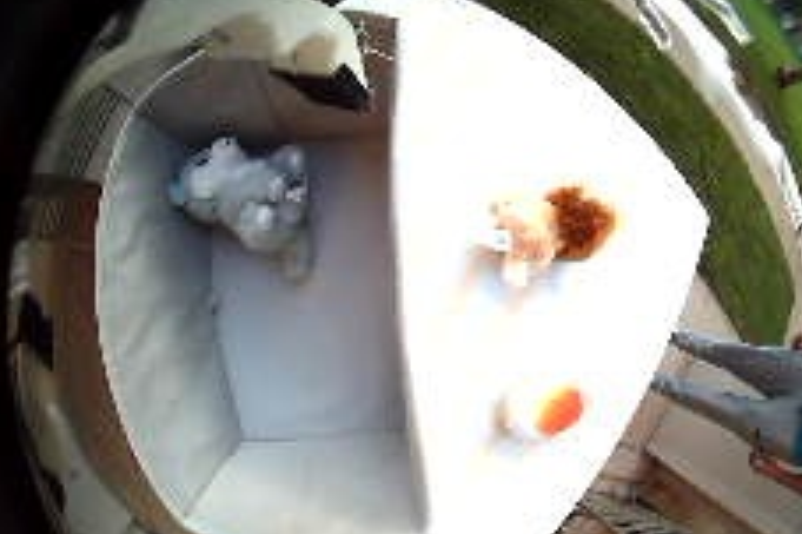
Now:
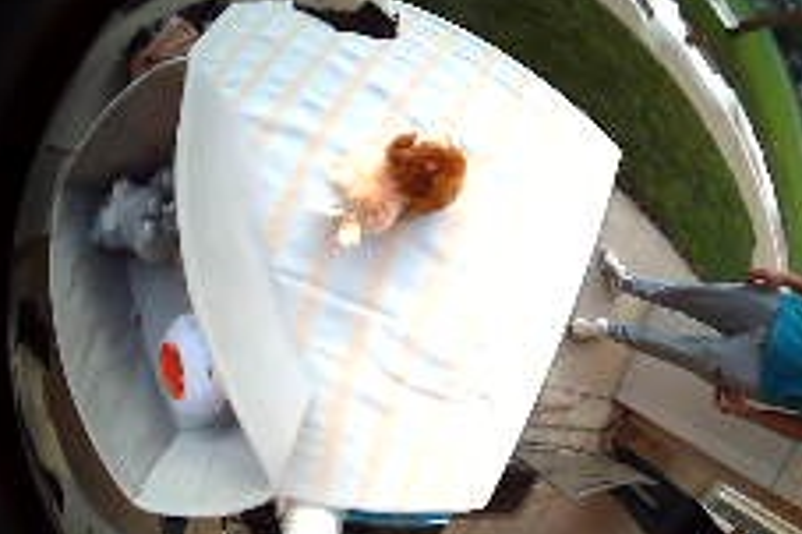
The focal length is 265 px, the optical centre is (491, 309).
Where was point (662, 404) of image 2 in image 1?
[693, 459]
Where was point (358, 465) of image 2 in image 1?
[445, 493]
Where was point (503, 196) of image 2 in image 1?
[622, 251]
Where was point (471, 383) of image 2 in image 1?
hidden
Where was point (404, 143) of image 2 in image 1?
[572, 194]
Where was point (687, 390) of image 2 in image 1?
[718, 447]
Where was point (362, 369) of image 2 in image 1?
[479, 400]
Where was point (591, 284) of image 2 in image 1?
hidden
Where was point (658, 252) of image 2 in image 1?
[704, 307]
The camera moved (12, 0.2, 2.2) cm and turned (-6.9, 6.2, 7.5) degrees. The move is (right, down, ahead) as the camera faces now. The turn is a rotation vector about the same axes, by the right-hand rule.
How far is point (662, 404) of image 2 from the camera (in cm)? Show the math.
In image 1: (693, 459)
Lens distortion: too large to triangulate
Estimated depth ≈ 139.1 cm
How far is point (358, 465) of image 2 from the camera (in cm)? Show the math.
In image 1: (445, 493)
Lens distortion: too large to triangulate
Estimated depth ≈ 31.6 cm
